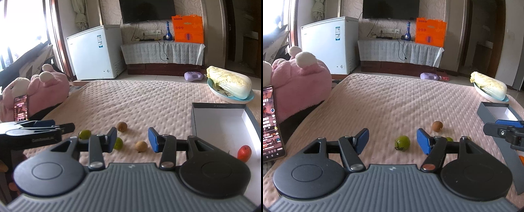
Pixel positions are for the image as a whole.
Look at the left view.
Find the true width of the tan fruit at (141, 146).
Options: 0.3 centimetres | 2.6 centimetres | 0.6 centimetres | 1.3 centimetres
2.6 centimetres
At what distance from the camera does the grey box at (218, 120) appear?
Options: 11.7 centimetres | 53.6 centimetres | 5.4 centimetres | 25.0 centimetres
25.0 centimetres
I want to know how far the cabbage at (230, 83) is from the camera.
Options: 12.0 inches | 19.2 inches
12.0 inches
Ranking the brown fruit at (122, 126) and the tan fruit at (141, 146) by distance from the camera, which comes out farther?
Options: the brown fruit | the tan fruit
the brown fruit
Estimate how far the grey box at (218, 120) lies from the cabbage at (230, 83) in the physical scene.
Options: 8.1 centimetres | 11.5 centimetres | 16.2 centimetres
16.2 centimetres
